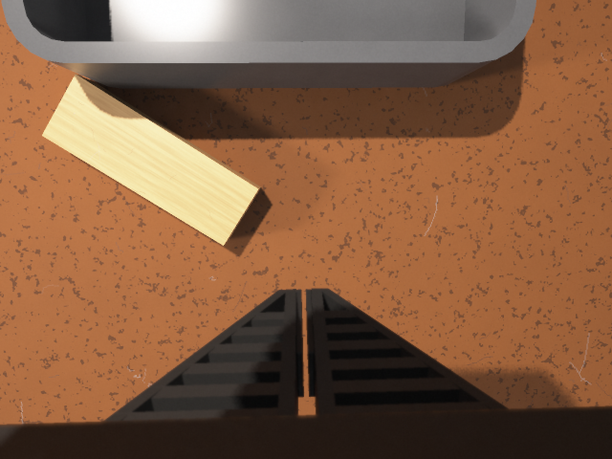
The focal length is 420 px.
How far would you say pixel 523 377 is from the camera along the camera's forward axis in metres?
0.212

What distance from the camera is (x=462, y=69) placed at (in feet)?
0.504

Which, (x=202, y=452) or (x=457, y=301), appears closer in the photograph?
(x=202, y=452)

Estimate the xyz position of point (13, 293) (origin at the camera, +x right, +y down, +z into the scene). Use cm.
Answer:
(-13.6, 3.0, 19.7)

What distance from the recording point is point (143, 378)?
0.674 feet

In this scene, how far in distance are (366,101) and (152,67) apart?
0.091 meters

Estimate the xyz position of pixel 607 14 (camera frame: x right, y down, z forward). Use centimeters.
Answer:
(13.3, -9.5, 18.7)

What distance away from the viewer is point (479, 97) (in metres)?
0.191

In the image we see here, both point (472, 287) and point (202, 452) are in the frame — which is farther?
point (472, 287)

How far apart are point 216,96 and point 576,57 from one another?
0.161 meters

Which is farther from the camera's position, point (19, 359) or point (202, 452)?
point (19, 359)

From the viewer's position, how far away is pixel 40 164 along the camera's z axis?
18.9cm

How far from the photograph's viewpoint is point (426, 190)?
0.644 ft

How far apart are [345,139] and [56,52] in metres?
0.114

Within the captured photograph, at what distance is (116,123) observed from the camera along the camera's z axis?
0.565 ft

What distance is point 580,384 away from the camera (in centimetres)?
21.3

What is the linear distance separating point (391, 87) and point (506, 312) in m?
0.121
